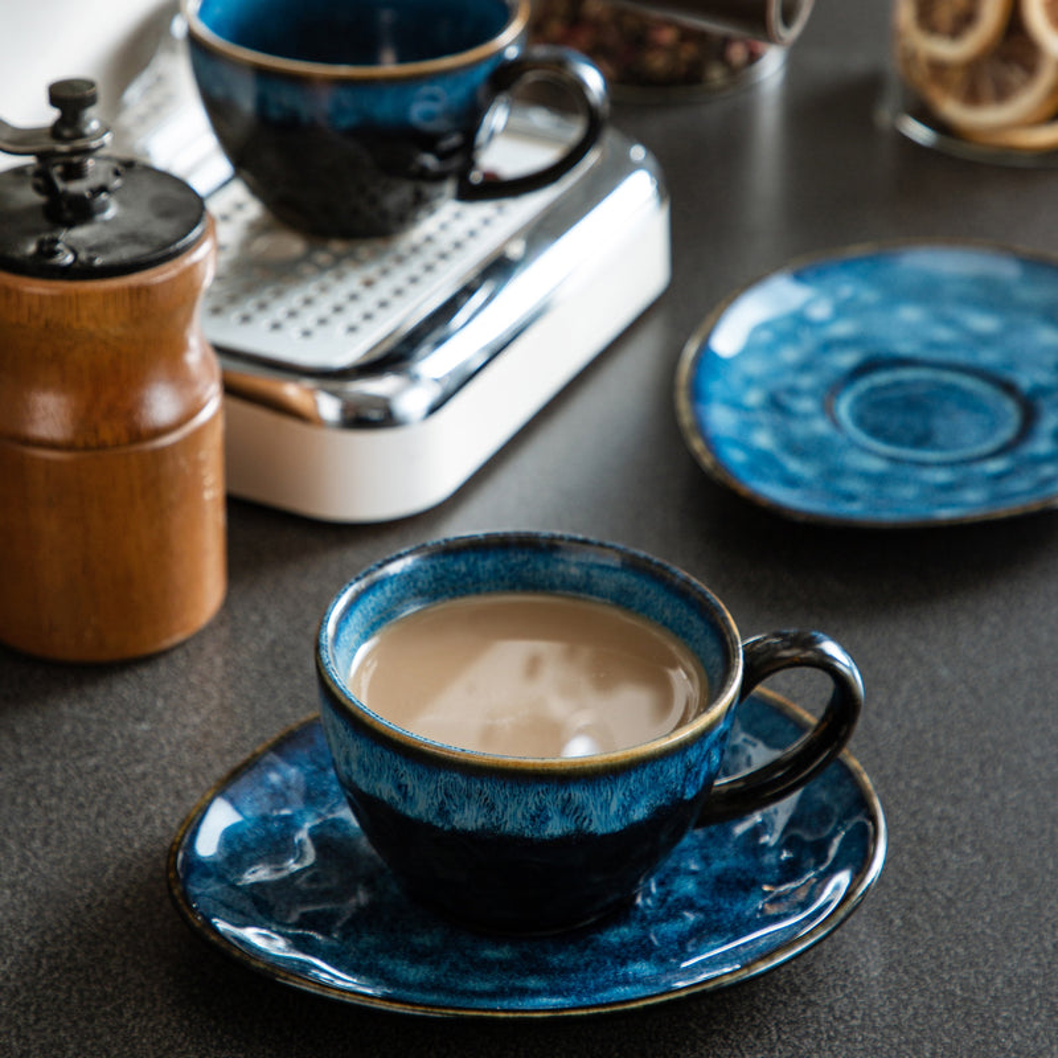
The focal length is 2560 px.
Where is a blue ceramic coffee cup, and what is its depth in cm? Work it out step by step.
Pixel: (554, 803)
Edges: (336, 767), (860, 708)
Span in pixels = sqrt((860 - 336)**2 + (767 - 708)**2) = 527 px
True span ~ 10.9 cm
Depth = focal length * true span / span in pixels = 2560 * 10.9 / 527 = 52.9 cm
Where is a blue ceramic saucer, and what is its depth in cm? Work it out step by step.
Pixel: (418, 962)
Edges: (175, 898), (878, 872)
Span in pixels = sqrt((878 - 175)**2 + (898 - 872)**2) = 703 px
True span ~ 15.3 cm
Depth = focal length * true span / span in pixels = 2560 * 15.3 / 703 = 55.7 cm
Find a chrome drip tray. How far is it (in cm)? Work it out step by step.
Pixel: (422, 332)
Edges: (228, 427), (664, 217)
Span in pixels = sqrt((664 - 228)**2 + (427 - 217)**2) = 484 px
True span ~ 14.0 cm
Depth = focal length * true span / span in pixels = 2560 * 14.0 / 484 = 74.0 cm
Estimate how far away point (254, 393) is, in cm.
69.7
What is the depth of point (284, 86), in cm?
71.4
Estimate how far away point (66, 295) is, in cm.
59.3
